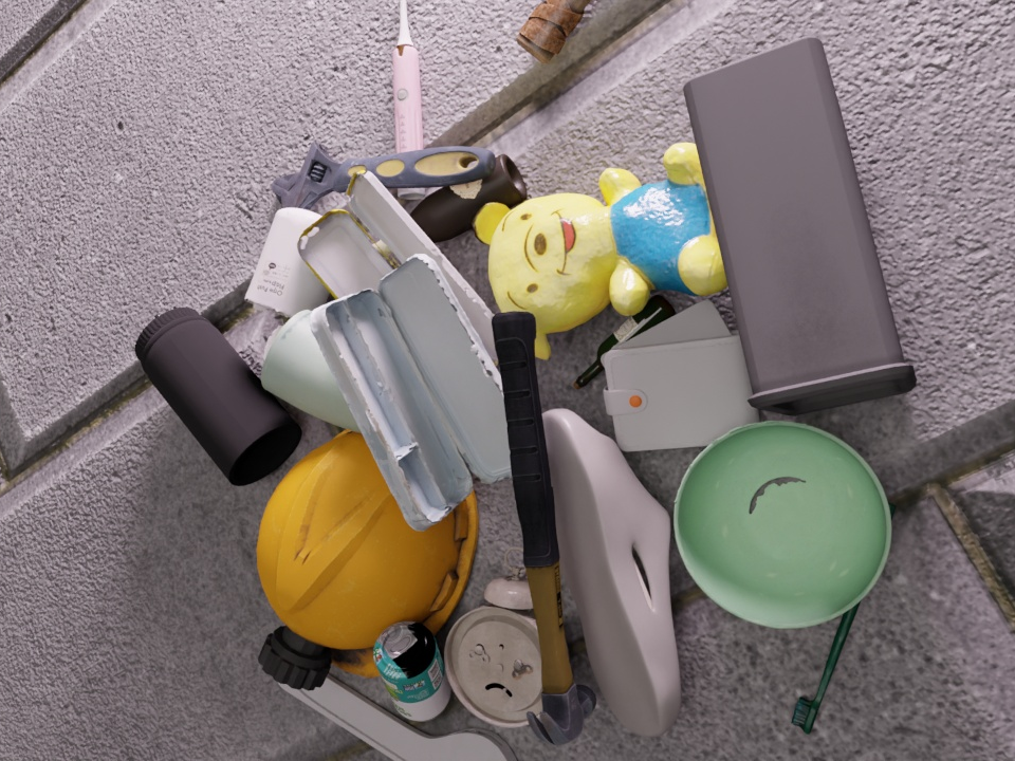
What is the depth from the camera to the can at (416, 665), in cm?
85.4
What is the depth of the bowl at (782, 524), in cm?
73.3
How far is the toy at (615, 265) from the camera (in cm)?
79.6
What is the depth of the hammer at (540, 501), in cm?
74.4
